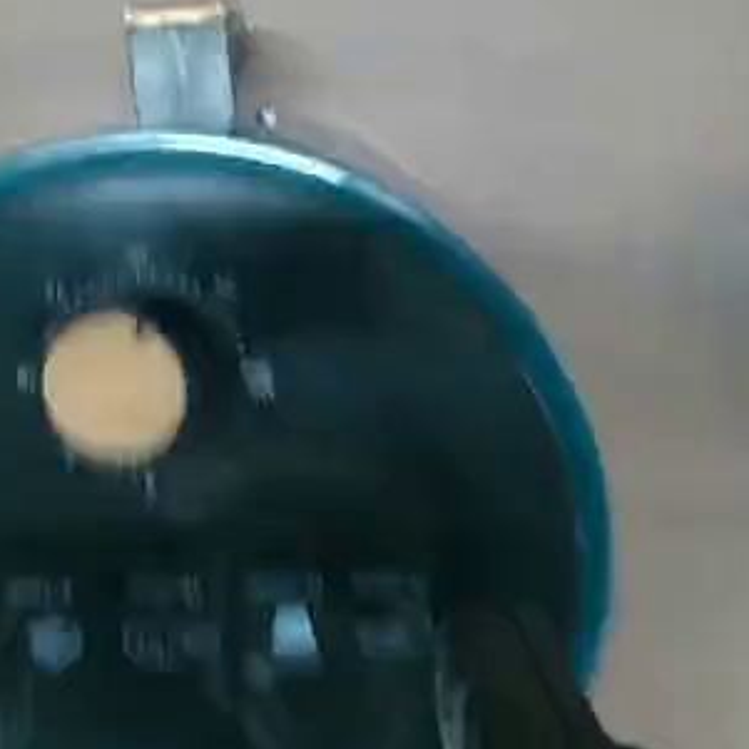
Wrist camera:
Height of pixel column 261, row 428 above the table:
262 mm
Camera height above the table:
473 mm
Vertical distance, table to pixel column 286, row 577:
262 mm
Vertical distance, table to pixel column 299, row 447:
262 mm
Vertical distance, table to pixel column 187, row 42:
139 mm
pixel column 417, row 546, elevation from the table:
261 mm
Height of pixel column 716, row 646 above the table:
0 mm
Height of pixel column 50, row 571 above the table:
262 mm
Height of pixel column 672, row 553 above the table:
0 mm
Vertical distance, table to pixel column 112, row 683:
262 mm
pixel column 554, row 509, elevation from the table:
261 mm
